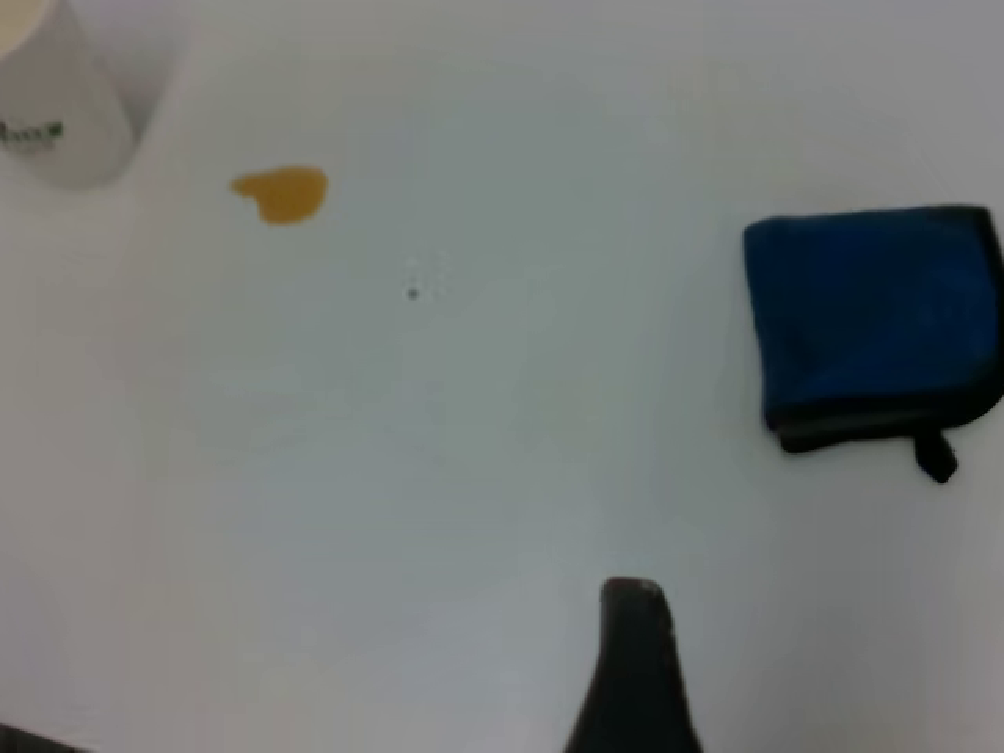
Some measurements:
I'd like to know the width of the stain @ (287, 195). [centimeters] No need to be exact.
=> Around 4 cm.
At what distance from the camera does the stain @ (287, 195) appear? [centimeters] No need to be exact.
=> Around 50 cm.
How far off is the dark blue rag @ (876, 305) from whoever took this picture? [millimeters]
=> Around 430 mm.
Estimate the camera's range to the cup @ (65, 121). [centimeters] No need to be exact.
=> Around 46 cm.
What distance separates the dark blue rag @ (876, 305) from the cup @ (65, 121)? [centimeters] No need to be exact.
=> Around 39 cm.
